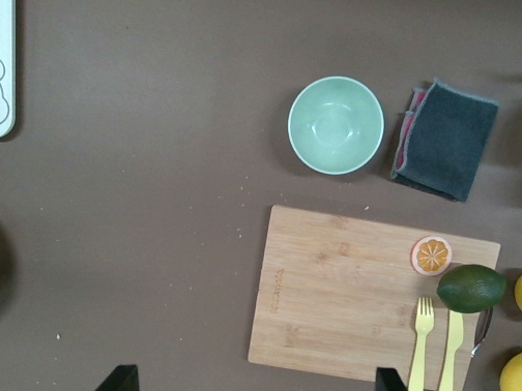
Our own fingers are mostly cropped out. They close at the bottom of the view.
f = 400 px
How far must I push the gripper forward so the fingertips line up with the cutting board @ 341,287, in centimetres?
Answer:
About 40.7 cm along the axis.
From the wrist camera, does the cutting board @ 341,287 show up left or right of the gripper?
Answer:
Easy: right.
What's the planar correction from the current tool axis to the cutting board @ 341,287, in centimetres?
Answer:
Go 9.2 cm to the right and 6.8 cm down.
